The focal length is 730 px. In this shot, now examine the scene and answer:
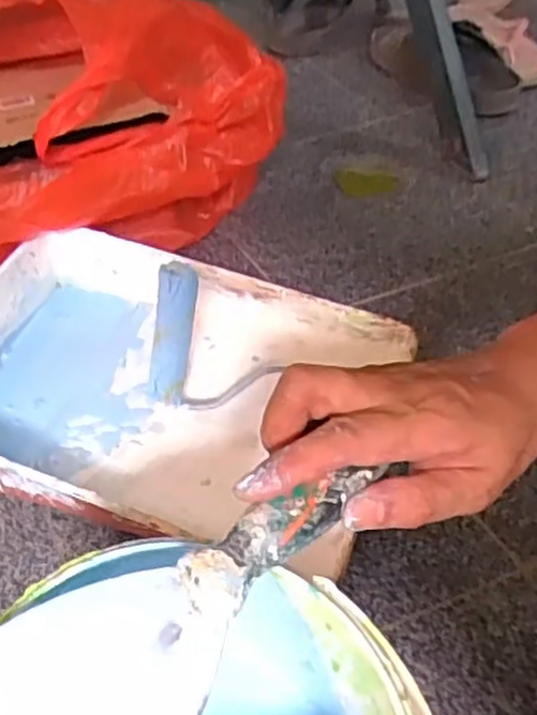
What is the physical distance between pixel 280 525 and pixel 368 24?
1031mm

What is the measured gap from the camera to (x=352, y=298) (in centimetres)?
78.0

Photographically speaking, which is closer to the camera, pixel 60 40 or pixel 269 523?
pixel 269 523

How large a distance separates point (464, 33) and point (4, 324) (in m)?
0.759

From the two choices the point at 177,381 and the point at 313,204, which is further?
the point at 313,204

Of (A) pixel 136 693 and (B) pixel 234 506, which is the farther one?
(B) pixel 234 506

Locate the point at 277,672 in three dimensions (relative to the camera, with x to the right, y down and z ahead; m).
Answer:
(0.004, 0.173, 0.389)

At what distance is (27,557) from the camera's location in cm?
51.7

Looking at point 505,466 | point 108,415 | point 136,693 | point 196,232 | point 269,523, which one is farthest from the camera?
point 196,232

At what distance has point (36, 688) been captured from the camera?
26.6 centimetres

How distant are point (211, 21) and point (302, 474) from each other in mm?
635

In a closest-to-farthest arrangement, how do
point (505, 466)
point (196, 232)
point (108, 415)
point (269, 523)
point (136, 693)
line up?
point (136, 693), point (269, 523), point (505, 466), point (108, 415), point (196, 232)

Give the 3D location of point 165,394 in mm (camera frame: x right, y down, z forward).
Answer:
(-82, 30, 568)

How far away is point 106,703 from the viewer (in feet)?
0.870

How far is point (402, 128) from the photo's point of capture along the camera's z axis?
104.1 cm

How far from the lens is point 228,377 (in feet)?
2.172

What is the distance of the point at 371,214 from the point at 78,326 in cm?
36.4

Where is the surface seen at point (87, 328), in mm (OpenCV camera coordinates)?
(-178, -27, 701)

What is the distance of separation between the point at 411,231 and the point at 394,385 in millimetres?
559

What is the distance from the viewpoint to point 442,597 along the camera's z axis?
1.759 ft

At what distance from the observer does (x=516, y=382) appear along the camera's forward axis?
1.148 feet

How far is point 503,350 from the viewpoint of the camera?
372mm

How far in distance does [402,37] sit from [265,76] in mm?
410
